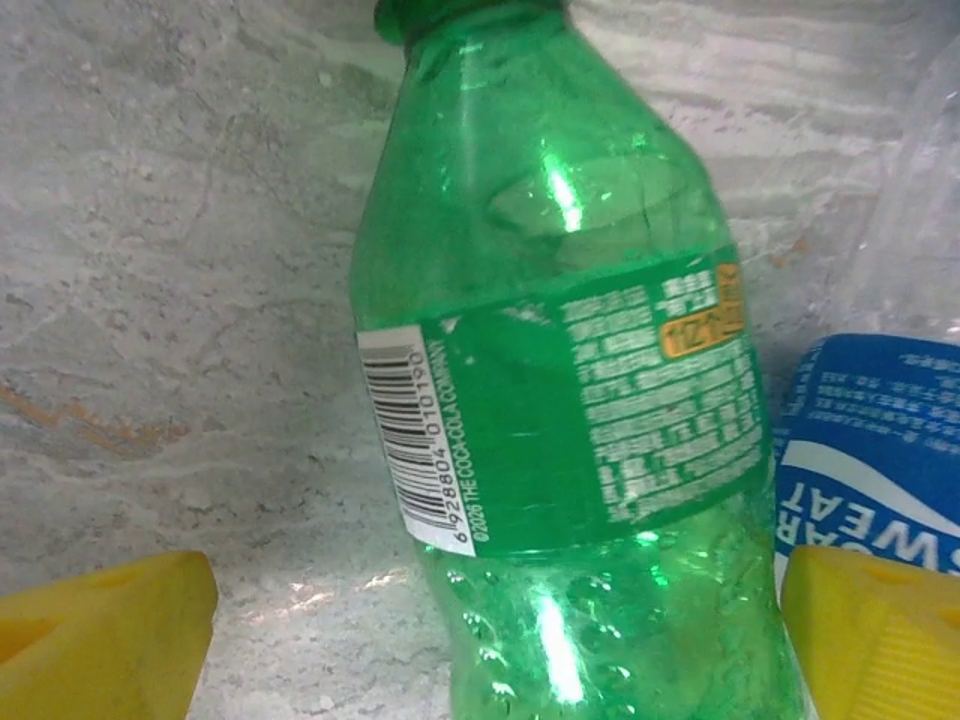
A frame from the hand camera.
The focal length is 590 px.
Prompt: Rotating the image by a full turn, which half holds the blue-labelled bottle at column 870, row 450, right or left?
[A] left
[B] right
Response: B

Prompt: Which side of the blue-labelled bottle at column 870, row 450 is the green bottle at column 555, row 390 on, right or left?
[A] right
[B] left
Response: B

